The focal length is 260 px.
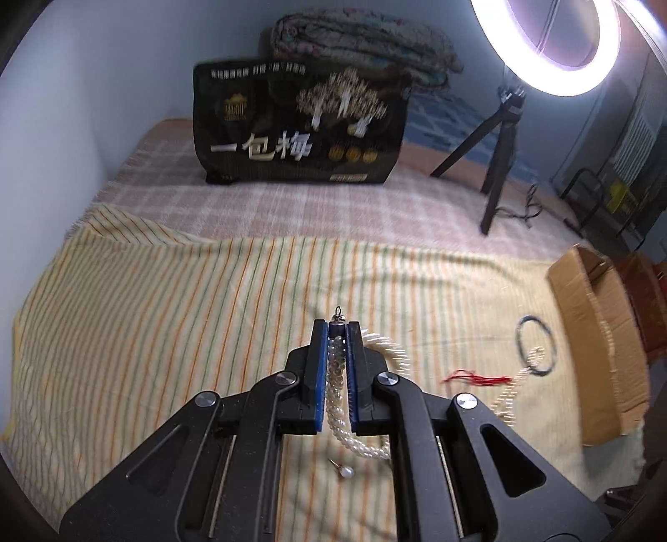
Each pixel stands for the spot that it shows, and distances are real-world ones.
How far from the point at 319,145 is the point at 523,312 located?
0.30 meters

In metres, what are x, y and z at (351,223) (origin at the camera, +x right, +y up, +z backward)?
(0.018, 0.042, -0.266)

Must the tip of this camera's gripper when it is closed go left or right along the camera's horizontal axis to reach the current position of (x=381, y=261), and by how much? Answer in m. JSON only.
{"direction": "right", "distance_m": 0.044}

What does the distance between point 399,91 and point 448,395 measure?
301mm

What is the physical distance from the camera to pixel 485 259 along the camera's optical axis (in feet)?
0.84

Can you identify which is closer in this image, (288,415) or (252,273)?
(288,415)

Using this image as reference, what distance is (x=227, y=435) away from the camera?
2.44 inches

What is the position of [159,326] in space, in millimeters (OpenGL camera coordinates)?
(-134, -48, -160)

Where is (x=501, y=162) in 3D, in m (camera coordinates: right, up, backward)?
(0.216, 0.131, -0.263)

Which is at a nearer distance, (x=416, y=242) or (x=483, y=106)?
(x=416, y=242)

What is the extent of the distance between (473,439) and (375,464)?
12.4 centimetres

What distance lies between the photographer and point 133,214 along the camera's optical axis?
0.732 feet

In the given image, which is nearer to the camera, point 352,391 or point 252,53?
point 352,391

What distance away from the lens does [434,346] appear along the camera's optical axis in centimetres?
19.4

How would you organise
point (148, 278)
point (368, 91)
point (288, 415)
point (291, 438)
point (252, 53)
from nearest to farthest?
point (288, 415) → point (291, 438) → point (148, 278) → point (368, 91) → point (252, 53)

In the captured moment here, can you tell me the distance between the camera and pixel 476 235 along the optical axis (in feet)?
0.97

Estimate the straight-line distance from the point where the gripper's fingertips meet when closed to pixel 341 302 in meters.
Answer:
0.07

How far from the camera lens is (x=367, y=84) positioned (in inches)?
8.75

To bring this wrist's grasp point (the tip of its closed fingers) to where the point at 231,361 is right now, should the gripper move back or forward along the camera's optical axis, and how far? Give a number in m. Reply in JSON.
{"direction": "forward", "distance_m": 0.030}

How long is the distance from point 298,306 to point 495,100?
70.59 inches

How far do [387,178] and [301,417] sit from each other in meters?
0.33

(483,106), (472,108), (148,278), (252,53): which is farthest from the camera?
(483,106)

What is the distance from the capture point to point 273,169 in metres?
0.27

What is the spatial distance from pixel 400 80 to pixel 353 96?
57 millimetres

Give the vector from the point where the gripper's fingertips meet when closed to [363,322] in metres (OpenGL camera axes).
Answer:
(0.023, -0.011, -0.067)

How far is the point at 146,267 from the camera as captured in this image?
0.19 metres

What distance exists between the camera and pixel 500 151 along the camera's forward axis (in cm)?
25.9
